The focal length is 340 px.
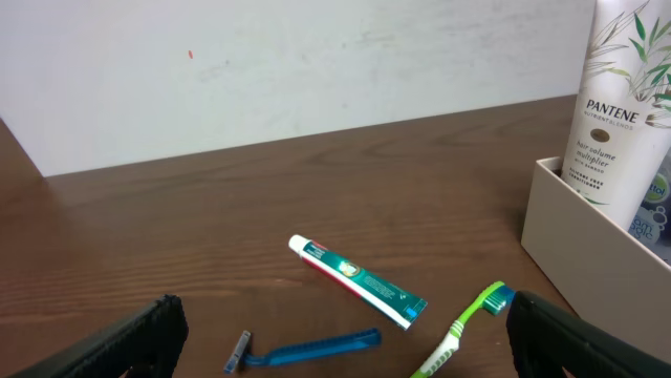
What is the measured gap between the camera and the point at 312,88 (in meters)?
0.573

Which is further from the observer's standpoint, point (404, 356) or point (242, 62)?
point (242, 62)

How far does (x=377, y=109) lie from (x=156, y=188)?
0.388 m

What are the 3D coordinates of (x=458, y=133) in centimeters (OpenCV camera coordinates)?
(19.0, -8.9, 53.7)

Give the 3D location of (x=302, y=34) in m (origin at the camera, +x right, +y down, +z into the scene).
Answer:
(-0.055, -0.242, 0.527)

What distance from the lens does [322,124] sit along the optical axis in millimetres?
609

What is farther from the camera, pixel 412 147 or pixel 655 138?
pixel 412 147

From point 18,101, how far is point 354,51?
565 mm

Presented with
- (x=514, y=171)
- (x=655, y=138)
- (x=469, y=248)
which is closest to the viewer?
(x=655, y=138)

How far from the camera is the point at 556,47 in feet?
1.816

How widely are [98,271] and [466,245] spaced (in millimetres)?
406

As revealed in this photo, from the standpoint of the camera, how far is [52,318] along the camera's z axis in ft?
1.099

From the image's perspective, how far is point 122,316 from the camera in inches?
12.75

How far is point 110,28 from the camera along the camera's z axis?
50.9 cm

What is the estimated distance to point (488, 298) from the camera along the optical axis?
268 mm

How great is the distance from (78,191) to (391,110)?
0.552 metres

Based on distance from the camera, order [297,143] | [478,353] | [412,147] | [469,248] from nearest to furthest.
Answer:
1. [478,353]
2. [469,248]
3. [412,147]
4. [297,143]

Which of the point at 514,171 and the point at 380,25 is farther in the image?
the point at 380,25

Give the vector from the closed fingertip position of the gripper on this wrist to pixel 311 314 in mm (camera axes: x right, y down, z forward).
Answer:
(-22, 73, 198)

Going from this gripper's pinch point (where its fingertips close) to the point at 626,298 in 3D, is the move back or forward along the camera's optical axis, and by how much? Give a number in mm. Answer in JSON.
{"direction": "forward", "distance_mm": 106}

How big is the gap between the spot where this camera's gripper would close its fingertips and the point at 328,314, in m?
0.208

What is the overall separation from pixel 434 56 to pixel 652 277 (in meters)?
0.457

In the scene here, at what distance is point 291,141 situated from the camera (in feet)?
1.998

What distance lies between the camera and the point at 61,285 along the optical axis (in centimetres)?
37.6

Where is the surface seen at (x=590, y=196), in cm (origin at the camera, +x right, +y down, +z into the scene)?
(17.6, 0.5, 23.5)

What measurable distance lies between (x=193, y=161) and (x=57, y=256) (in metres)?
0.243

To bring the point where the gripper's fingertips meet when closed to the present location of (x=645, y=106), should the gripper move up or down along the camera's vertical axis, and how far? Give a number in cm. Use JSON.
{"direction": "up", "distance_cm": 8.2}
